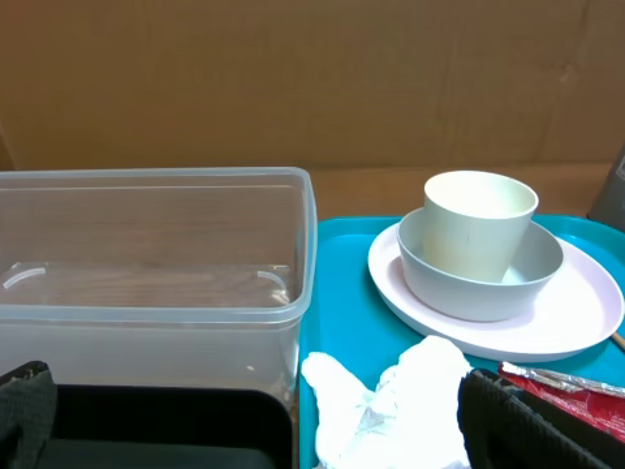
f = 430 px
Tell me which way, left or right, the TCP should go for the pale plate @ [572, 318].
right
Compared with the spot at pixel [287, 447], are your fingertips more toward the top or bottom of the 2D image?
top
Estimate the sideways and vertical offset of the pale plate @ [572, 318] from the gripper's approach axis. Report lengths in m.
right: 0.227; down: 0.116
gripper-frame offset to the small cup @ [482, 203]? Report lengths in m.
right: 0.170; down: 0.049; forward: 0.229
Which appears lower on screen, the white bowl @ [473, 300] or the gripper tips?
the gripper tips
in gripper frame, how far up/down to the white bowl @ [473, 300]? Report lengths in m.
down: 0.102
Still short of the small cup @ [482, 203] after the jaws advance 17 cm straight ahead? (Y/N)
Y
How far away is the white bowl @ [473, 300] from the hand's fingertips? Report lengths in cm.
25.6
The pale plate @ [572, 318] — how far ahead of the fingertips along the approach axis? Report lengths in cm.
17.6
